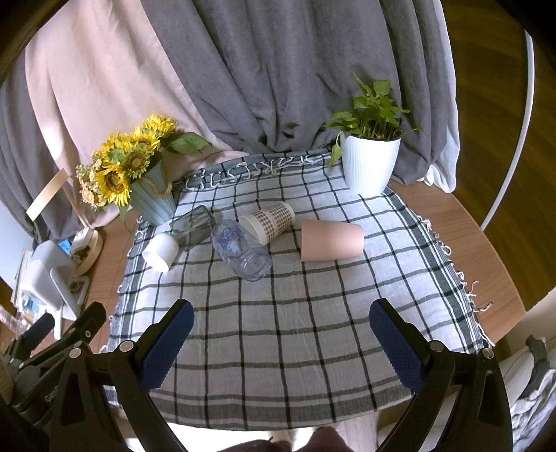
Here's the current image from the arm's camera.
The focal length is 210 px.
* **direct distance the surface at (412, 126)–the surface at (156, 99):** 646 mm
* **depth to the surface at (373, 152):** 386 mm
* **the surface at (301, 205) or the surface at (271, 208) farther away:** The surface at (301, 205)
